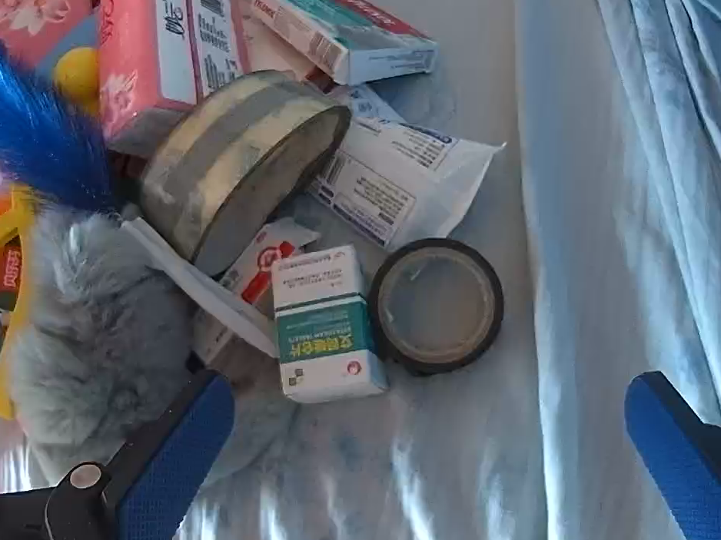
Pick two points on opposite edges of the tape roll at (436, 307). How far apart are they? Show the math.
Actual size: about 5.5 cm
Edges: (422, 240), (450, 372)
Size in the image = sqrt((450 - 422)^2 + (372 - 240)^2) = 135 px
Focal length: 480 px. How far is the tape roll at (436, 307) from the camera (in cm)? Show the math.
Depth = focal length * actual size / size in the image = 480 * 5.5 / 135 = 19.6 cm
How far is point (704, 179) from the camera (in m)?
0.205
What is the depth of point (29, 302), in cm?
14.4
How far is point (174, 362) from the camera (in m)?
0.174
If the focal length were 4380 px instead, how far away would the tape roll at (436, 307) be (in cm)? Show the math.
Depth = focal length * actual size / size in the image = 4380 * 5.5 / 135 = 178.4 cm
